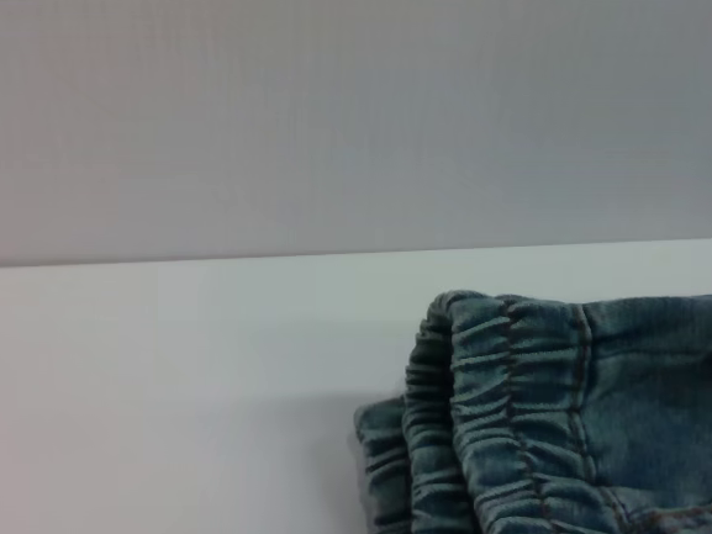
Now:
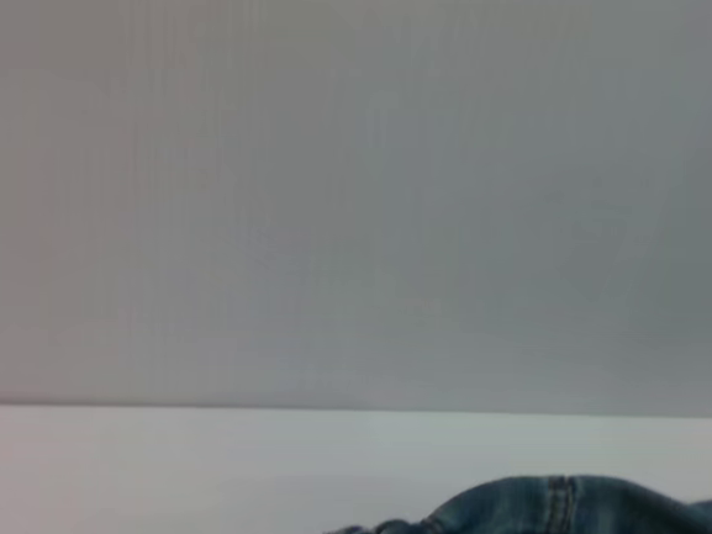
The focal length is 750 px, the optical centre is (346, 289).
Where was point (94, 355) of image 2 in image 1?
[33, 200]
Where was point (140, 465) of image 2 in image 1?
[107, 334]
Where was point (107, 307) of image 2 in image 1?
[37, 133]
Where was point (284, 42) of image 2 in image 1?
out of view
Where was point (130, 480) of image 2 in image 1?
[96, 352]
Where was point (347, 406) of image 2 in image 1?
[364, 248]
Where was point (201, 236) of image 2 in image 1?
[145, 17]
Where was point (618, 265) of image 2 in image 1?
out of view
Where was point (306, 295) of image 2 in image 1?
[299, 99]
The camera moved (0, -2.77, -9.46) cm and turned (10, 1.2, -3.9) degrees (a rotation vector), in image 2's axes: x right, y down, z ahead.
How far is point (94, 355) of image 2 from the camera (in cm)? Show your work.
Same point in image 1: (33, 200)
Lens distortion: small
With the camera's turn undone = (33, 200) rotated by (-10, -1.2, 3.9) degrees = (19, 309)
Shift in x = 19 − 94 = -75 px
Pixels from centre = 19 − 346 = -327 px
Depth = (focal length × move right − pixels from centre × move ahead) / shift = (750 × 0 − (-327) × (-9.46)) / (-75) = (0 − 3093.42) / (-75) = -3093.42 / (-75) = 41.2 cm
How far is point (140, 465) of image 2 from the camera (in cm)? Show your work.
Same point in image 1: (107, 334)
Lens distortion: small
With the camera's turn undone = (107, 334) rotated by (-10, -1.2, 3.9) degrees = (76, 451)
Shift in x = 76 − 140 = -64 px
Pixels from centre = 76 − 346 = -270 px
Depth = (focal length × move right − pixels from centre × move ahead) / shift = (750 × 0 − (-270) × (-9.46)) / (-64) = (0 − 2554.2) / (-64) = -2554.2 / (-64) = 39.9 cm
